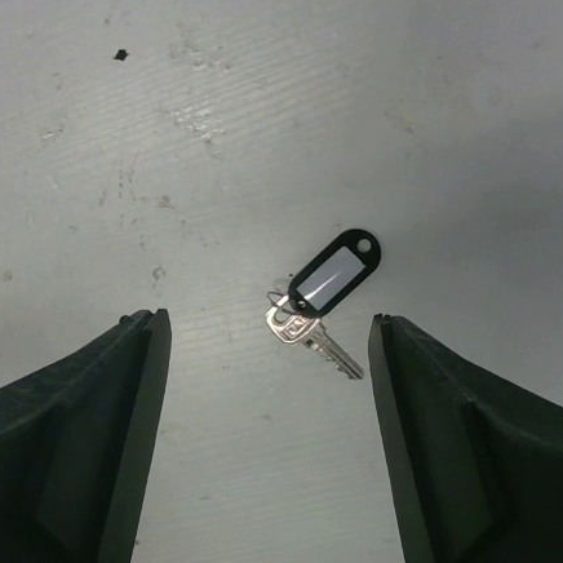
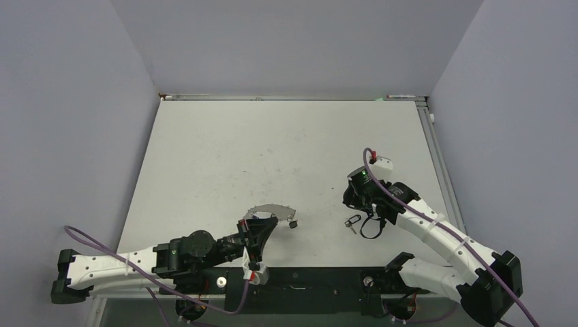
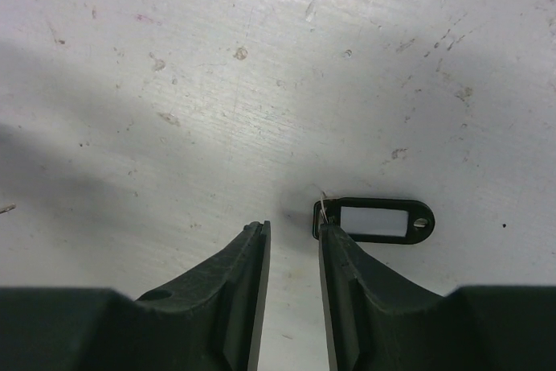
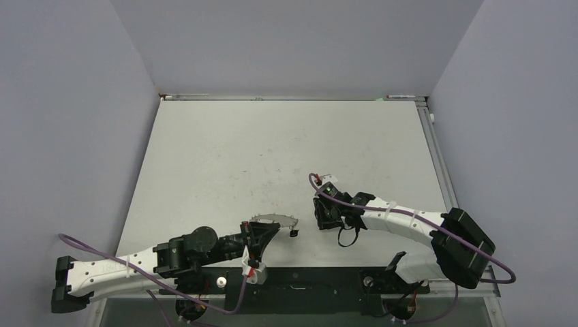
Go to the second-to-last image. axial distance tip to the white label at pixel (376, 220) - 0.01 m
